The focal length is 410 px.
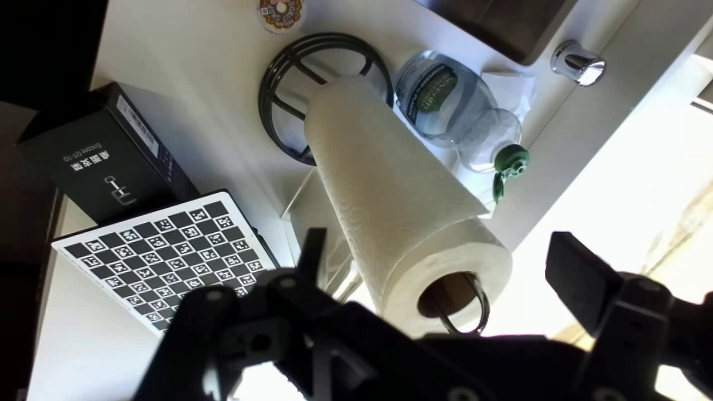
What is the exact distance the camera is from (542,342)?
0.095 m

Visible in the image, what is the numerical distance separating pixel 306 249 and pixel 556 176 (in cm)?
58.0

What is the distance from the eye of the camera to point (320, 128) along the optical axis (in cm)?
39.2

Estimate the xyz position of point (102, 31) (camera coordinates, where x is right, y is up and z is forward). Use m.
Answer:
(-0.243, 0.161, 0.386)

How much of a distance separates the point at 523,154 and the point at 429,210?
162 millimetres

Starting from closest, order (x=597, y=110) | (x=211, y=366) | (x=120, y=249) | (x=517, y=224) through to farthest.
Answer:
(x=211, y=366), (x=120, y=249), (x=597, y=110), (x=517, y=224)

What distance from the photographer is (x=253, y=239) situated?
467 millimetres

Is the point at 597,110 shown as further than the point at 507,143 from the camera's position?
Yes

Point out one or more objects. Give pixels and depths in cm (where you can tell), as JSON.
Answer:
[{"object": "clear soap bottle", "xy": [445, 99]}, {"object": "black box", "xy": [105, 155], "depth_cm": 38.8}, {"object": "checkered board", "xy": [172, 256], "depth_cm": 46.6}]

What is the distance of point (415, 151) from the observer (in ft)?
0.968

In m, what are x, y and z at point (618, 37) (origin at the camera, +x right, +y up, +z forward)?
(0.363, 0.233, 0.575)

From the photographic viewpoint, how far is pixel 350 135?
340 millimetres

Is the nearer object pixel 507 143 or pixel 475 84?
pixel 507 143

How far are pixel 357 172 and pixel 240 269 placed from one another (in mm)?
265

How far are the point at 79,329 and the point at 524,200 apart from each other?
0.692m

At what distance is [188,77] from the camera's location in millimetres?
433

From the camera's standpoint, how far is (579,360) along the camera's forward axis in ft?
0.283

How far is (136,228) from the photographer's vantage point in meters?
0.431
